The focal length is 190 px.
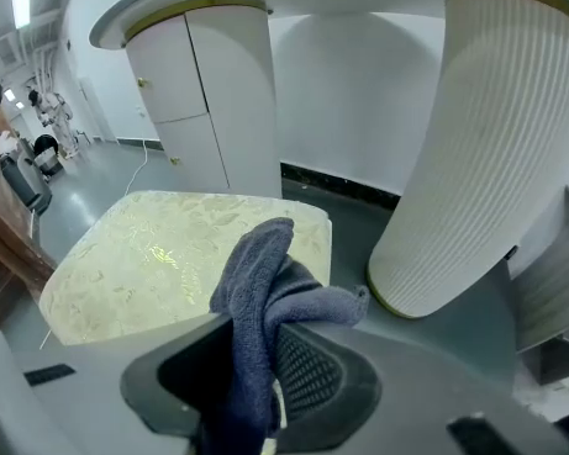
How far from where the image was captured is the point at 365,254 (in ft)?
2.270

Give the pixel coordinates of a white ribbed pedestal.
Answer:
(495,158)

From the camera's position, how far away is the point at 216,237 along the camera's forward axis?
0.176m

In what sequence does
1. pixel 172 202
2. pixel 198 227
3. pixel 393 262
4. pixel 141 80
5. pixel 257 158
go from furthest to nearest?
pixel 257 158
pixel 393 262
pixel 141 80
pixel 172 202
pixel 198 227

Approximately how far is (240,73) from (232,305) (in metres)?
0.468

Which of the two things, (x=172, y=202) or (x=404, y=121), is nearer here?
(x=172, y=202)

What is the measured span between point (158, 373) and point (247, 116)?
0.504 metres

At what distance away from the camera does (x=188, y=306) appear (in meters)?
0.128

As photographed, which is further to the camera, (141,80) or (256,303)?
(141,80)

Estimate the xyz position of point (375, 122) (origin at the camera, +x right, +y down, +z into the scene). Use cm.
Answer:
(34.5, -37.8, 62.1)

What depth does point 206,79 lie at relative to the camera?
1.032ft

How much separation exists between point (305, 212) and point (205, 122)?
357 mm

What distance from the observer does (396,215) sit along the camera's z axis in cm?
47.6

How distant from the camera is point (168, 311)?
12.4 centimetres

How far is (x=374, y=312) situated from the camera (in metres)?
0.537

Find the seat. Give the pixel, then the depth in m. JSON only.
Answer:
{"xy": [163, 262], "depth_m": 0.155}

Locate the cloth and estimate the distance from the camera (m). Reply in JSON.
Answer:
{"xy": [261, 294], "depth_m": 0.099}

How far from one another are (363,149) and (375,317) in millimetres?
607

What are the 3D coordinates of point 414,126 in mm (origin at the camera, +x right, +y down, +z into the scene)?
(463, -344, 560)

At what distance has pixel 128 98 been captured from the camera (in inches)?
45.89
